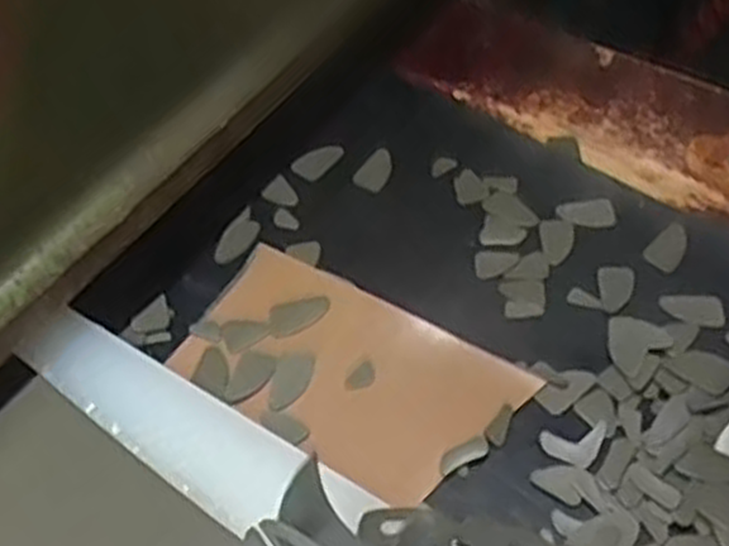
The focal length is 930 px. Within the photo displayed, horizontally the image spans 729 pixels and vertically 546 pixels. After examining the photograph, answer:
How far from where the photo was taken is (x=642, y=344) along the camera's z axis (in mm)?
542

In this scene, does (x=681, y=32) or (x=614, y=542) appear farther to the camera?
(x=681, y=32)

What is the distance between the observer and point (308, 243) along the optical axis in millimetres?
598

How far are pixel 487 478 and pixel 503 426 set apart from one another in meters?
0.03

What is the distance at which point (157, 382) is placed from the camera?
492 millimetres

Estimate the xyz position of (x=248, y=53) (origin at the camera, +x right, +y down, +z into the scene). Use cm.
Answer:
(-6.9, -13.0, 55.1)

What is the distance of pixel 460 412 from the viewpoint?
1.696 feet

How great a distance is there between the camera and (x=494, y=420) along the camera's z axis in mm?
513

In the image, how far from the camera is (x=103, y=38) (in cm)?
45.8

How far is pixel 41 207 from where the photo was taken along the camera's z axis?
18.56 inches

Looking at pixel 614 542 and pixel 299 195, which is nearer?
pixel 614 542

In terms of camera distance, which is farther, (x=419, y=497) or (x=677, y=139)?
(x=677, y=139)

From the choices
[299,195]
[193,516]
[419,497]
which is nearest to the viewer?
[193,516]

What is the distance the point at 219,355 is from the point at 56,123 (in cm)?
16.7

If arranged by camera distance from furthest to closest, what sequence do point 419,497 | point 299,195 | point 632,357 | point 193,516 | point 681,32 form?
point 681,32
point 299,195
point 632,357
point 419,497
point 193,516

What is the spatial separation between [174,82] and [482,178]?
223 millimetres

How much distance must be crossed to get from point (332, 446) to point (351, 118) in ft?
0.90

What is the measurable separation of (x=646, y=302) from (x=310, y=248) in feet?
0.69

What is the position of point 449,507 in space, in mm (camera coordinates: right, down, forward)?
(45, 122, 484)

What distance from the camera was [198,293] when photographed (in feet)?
1.89

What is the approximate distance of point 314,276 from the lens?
56.8cm

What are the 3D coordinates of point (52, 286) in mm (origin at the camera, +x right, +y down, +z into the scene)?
(-157, 7, 468)

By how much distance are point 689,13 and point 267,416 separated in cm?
136.6
